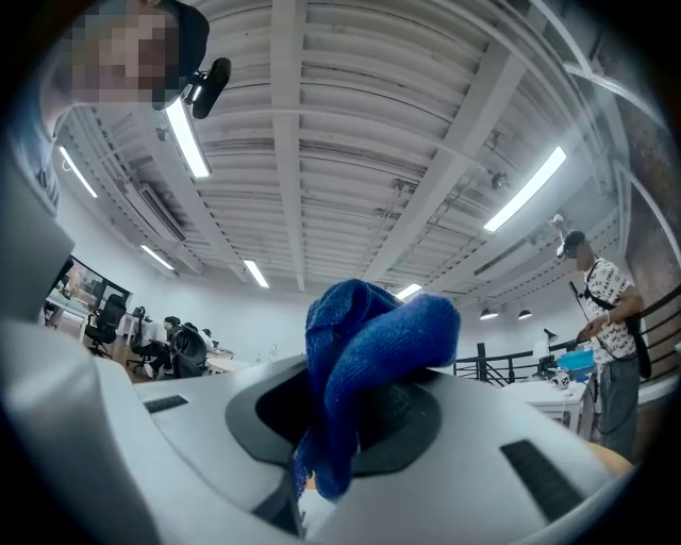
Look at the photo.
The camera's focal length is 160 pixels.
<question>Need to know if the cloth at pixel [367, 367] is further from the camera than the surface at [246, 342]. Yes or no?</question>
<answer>No.</answer>
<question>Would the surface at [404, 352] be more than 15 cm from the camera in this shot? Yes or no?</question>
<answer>No.</answer>
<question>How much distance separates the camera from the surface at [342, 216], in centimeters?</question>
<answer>Around 224.1 cm.</answer>
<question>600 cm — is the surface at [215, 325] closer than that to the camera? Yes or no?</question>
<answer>Yes.</answer>
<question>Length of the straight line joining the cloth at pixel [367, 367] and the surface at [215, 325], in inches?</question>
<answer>Approximately 179.1 in.</answer>
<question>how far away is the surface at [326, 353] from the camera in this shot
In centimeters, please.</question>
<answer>I'd estimate 8.1 cm.</answer>
